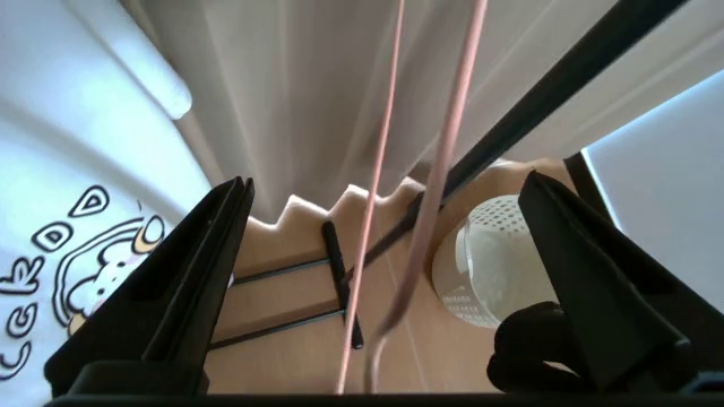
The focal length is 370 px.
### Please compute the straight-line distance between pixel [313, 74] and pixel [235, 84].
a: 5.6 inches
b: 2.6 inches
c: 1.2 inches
a

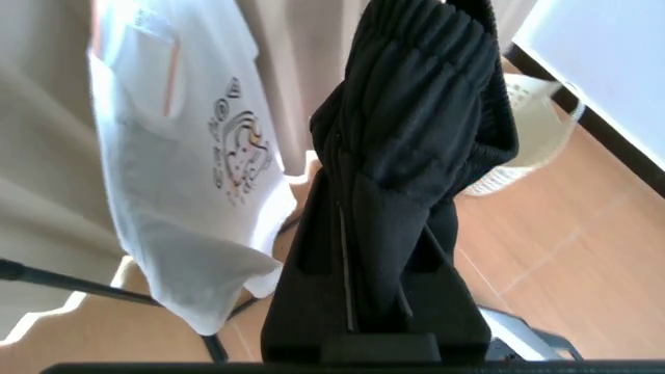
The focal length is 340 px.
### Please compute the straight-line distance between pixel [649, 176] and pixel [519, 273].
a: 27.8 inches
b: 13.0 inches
a

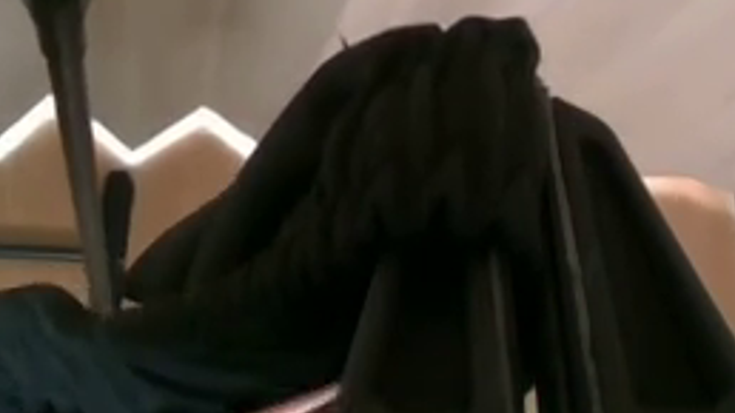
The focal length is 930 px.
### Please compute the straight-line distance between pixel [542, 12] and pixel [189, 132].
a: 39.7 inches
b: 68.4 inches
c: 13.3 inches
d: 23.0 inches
d

